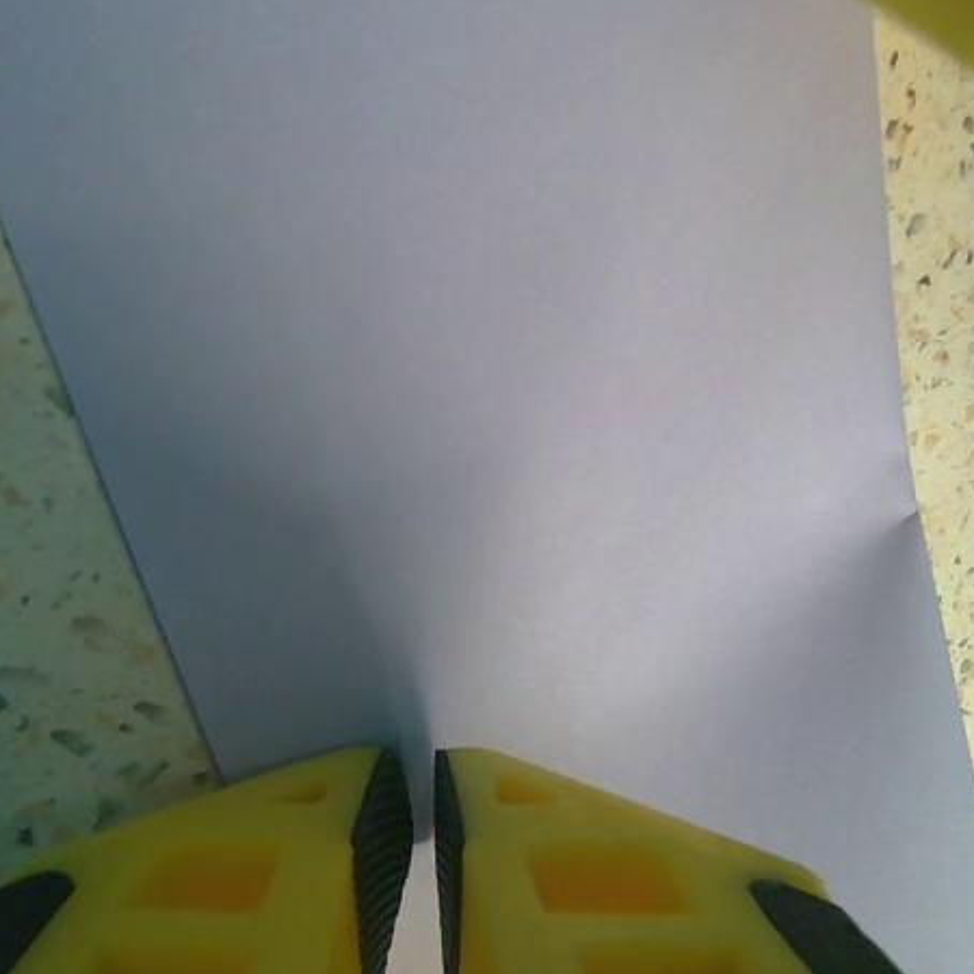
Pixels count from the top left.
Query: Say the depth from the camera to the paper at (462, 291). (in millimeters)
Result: 82 mm.
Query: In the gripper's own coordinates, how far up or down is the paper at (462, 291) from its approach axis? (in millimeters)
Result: Up by 52 mm.
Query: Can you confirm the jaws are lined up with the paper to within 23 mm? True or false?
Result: False.
